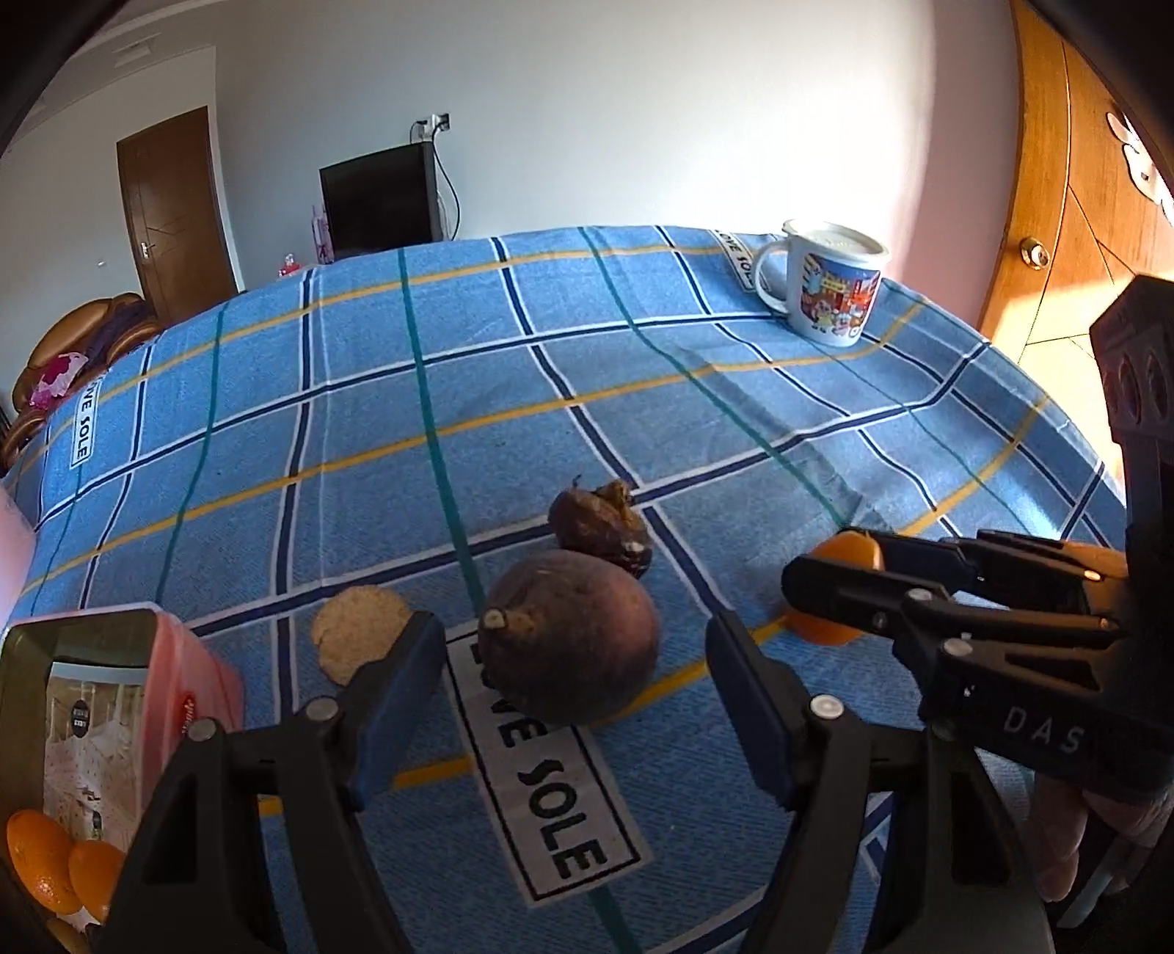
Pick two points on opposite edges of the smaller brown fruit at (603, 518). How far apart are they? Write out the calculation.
Actual size ≈ 3.4 cm
Endpoints: (555, 499), (651, 538)
Size in pixels = sqrt((651 - 555)^2 + (538 - 499)^2) = 104 px
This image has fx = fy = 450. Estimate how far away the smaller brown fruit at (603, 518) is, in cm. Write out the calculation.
Depth = focal length * actual size / size in pixels = 450 * 3.4 / 104 = 14.7 cm
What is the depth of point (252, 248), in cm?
243.4
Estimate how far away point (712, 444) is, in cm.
21.6
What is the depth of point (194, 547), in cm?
16.1
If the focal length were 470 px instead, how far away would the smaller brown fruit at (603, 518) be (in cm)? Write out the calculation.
Depth = focal length * actual size / size in pixels = 470 * 3.4 / 104 = 15.4 cm
